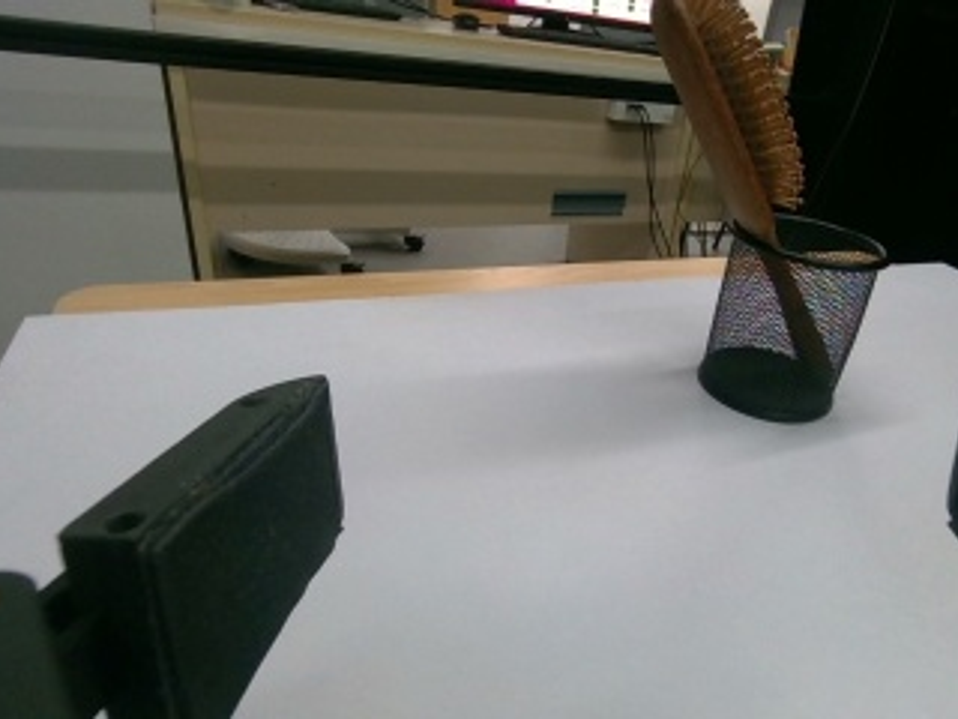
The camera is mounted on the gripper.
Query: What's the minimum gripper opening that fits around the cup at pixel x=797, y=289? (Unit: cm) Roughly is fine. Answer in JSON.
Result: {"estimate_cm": 8}
